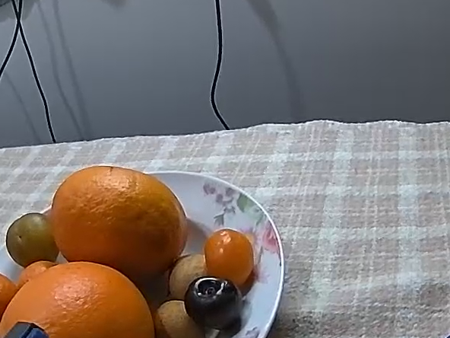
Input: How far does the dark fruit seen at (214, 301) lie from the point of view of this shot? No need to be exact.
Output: ~19 centimetres.
